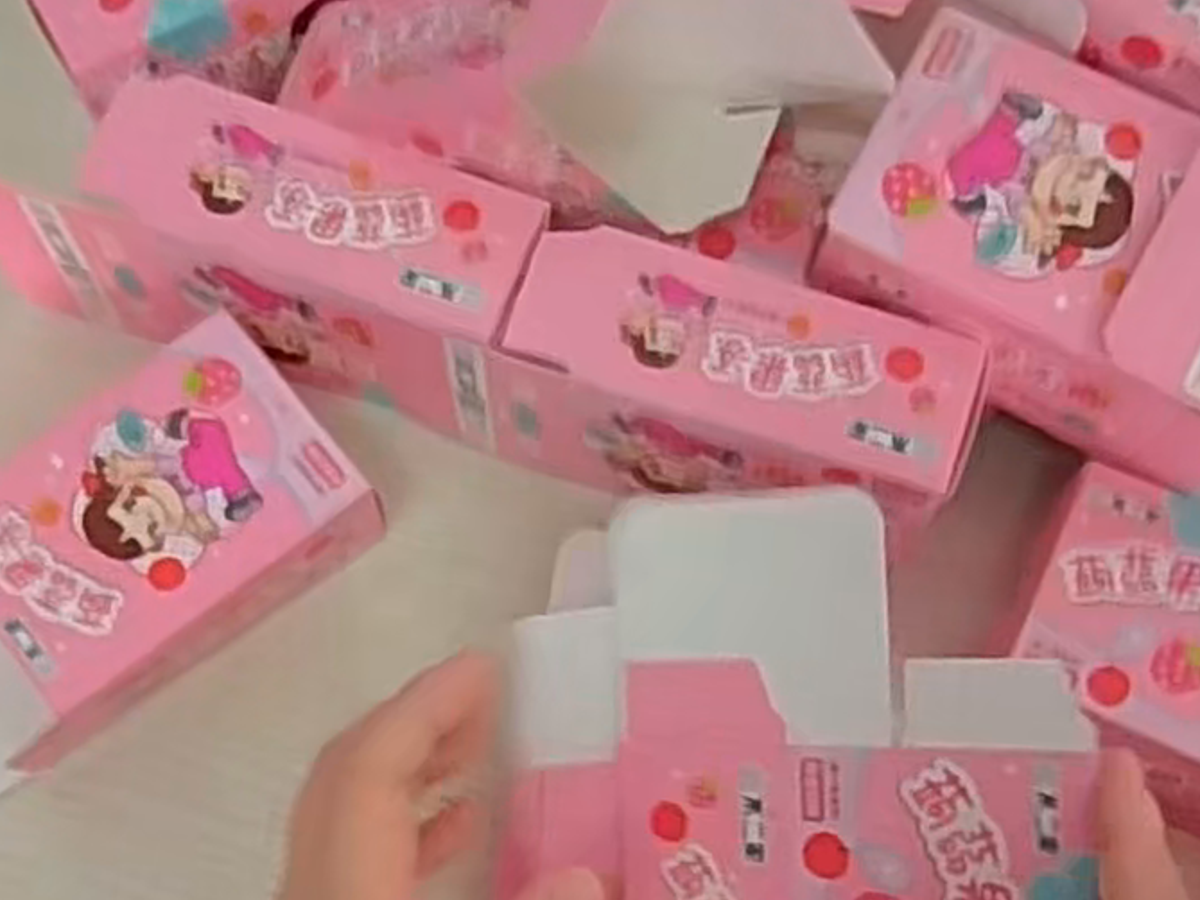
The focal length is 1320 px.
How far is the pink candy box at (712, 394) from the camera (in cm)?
37.7
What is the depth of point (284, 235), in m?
0.37
